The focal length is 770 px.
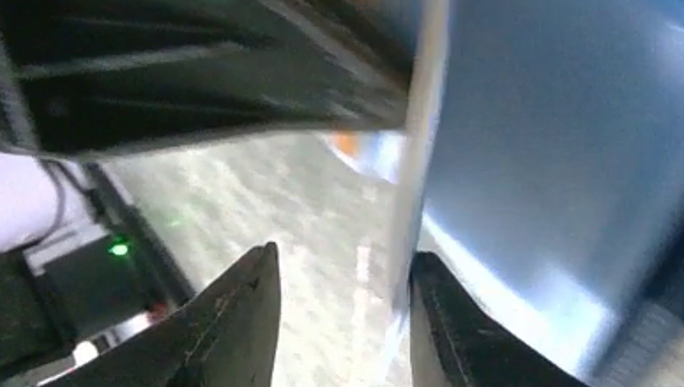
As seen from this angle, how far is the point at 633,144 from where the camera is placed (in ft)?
0.393

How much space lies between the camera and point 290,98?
163 millimetres

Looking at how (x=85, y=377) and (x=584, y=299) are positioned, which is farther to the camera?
(x=584, y=299)

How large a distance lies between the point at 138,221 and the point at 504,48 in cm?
45.0

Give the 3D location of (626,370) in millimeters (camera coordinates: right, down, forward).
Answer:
(56, 35, 151)

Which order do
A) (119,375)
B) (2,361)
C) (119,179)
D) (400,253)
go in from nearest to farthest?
(119,375) < (400,253) < (2,361) < (119,179)

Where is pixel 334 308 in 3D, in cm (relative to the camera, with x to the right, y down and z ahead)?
(-0.2, 4.3, 29.0)

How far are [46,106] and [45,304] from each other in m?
0.393

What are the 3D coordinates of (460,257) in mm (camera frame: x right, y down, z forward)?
(27, 14, 174)

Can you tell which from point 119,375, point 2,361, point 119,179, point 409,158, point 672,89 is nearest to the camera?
point 119,375

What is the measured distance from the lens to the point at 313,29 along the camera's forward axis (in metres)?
0.148

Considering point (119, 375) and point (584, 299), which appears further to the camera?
point (584, 299)

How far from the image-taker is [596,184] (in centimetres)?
13.0

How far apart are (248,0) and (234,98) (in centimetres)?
2.6

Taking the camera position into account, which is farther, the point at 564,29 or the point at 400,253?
the point at 400,253

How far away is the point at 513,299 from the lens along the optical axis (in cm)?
16.3

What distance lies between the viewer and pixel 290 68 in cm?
15.7

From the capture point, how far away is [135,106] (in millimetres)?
164

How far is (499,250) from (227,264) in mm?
254

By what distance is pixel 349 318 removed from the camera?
0.921 ft

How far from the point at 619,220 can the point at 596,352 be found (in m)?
0.033

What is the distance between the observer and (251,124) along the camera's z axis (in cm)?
16.7

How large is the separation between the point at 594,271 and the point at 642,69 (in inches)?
1.64
